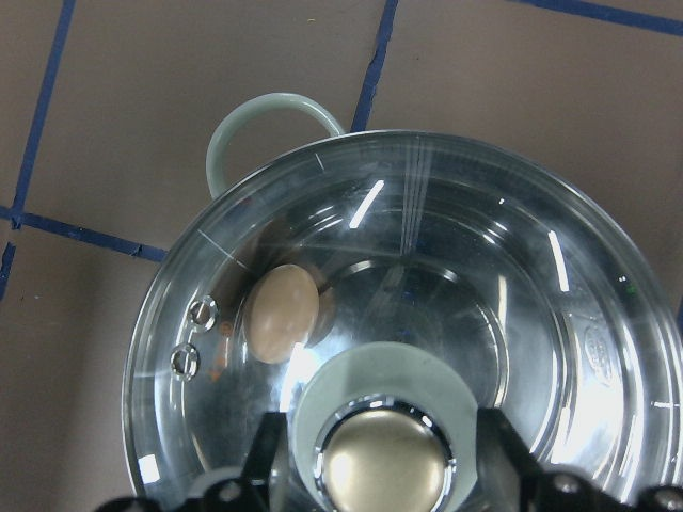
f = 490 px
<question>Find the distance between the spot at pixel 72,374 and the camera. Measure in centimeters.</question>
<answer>The spot at pixel 72,374 sits about 37.1 centimeters away.</answer>
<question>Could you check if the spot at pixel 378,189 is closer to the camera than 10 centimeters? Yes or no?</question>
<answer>no</answer>
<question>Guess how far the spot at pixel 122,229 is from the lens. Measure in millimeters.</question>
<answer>Close to 368 millimeters.</answer>
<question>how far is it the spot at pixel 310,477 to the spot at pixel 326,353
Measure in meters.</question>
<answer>Around 0.137 meters.</answer>
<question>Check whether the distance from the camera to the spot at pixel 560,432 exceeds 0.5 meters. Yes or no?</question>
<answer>no</answer>
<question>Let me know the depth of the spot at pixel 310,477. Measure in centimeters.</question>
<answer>Its depth is about 16.0 centimeters.</answer>
